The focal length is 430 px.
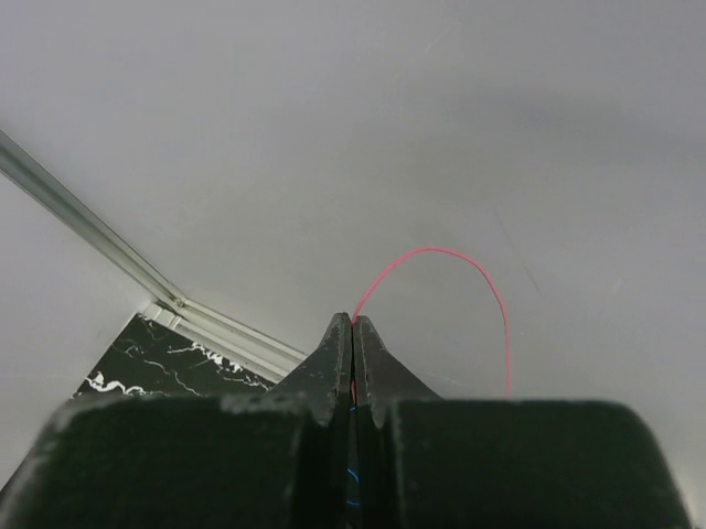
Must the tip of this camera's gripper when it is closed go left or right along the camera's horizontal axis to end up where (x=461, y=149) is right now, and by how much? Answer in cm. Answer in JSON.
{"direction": "right", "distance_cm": 5.0}

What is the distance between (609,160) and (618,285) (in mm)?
90

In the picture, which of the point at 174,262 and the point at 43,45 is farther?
the point at 174,262

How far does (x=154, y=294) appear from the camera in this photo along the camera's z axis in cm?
73.2

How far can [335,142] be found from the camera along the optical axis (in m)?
0.232

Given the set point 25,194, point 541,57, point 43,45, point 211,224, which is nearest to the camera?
point 541,57

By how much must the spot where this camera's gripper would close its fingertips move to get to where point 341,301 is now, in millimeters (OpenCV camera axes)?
(-14, 11, 265)

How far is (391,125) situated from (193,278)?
492 mm

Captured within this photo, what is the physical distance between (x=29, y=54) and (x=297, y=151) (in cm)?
21.4

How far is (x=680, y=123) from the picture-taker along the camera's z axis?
145 mm

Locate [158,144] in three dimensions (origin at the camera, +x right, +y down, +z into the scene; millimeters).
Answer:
(-150, -94, 323)

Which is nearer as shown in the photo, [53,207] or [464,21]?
[464,21]

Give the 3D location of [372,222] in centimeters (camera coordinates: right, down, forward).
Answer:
(1.0, -3.1, 28.3)

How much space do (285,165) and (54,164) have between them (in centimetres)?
34.4

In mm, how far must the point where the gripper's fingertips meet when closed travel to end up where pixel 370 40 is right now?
113

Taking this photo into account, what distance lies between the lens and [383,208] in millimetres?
265

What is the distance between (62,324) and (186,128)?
1.574 ft

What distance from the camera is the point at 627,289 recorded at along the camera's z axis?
8.98 inches

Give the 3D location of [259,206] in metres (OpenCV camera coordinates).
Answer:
(-0.075, -0.048, 0.334)

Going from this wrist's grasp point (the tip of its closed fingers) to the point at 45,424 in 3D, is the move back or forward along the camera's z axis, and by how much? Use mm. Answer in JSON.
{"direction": "back", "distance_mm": 117}

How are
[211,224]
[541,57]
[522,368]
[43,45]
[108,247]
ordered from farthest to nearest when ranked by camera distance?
[108,247] > [211,224] > [522,368] > [43,45] > [541,57]

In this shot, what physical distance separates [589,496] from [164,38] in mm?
263

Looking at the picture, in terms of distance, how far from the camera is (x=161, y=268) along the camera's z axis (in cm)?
66.3

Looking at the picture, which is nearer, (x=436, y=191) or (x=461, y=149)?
(x=461, y=149)

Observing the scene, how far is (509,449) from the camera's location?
0.032 m

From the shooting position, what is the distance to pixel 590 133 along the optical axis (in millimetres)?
163

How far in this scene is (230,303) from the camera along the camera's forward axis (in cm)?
63.5
